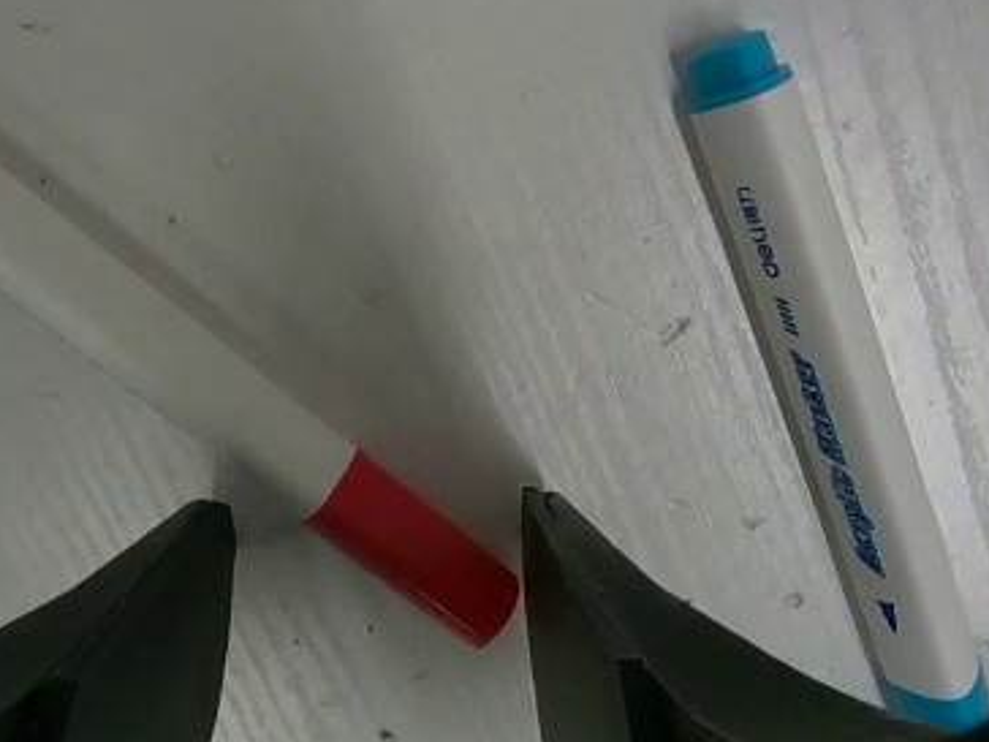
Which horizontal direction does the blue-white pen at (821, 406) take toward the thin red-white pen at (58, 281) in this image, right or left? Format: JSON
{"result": "left"}
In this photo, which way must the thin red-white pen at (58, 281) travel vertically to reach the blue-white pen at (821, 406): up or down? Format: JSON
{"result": "down"}
